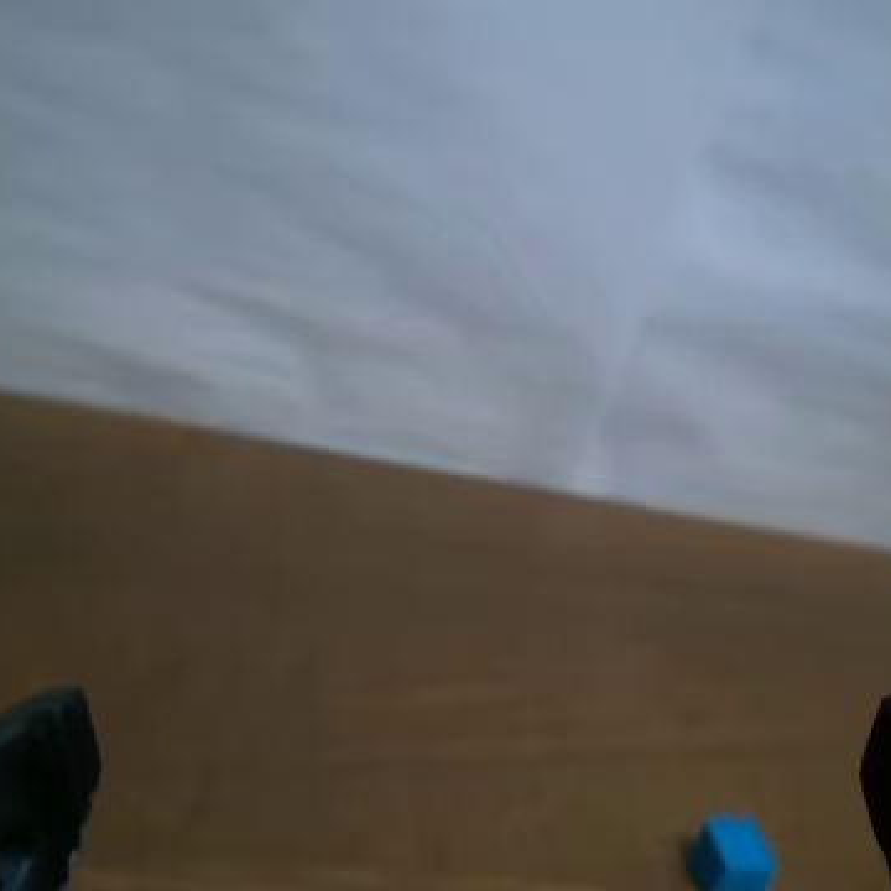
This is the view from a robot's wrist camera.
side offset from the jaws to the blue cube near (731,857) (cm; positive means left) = -11.5
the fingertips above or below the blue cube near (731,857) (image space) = above
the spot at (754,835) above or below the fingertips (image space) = below
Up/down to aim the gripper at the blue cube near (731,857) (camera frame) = down
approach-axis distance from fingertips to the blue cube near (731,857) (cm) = 17.9
